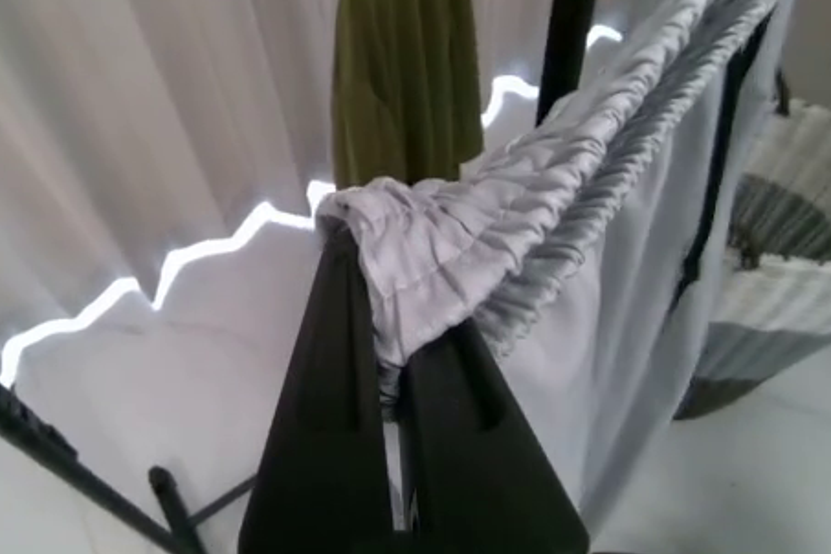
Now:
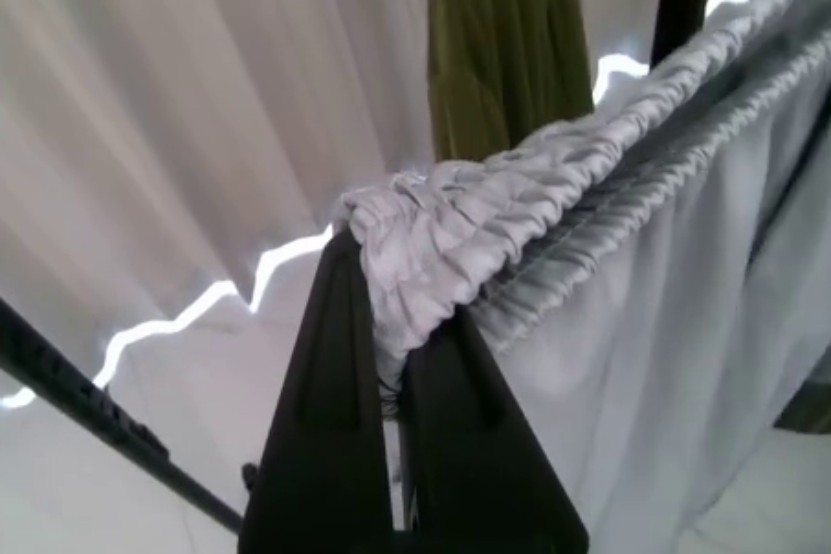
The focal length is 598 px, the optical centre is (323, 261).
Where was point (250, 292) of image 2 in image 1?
[154, 290]
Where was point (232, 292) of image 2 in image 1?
[135, 290]
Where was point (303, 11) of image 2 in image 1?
[219, 14]
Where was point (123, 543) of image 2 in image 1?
out of view
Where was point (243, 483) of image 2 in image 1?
[150, 485]
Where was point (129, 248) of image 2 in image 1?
[30, 245]
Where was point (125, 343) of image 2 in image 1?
[24, 345]
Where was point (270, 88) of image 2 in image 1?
[184, 88]
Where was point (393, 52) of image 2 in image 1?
[306, 59]
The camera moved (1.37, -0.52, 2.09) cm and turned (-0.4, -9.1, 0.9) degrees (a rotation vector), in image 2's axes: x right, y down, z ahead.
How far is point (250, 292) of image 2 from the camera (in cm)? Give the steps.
Same point in image 1: (154, 290)
Lens distortion: small
Without the rotation = (154, 290) rotated by (0.4, 9.1, -0.9) degrees = (253, 287)
Shift in y = 287 - 292 = -5 px, too small to triangulate
Depth by eye ≈ 140.2 cm
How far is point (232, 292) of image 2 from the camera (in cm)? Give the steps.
Same point in image 1: (135, 290)
Lens distortion: small
Without the rotation = (135, 290) rotated by (0.4, 9.1, -0.9) degrees = (236, 287)
Shift in y = 287 - 292 = -5 px, too small to triangulate
Depth by eye ≈ 139.5 cm
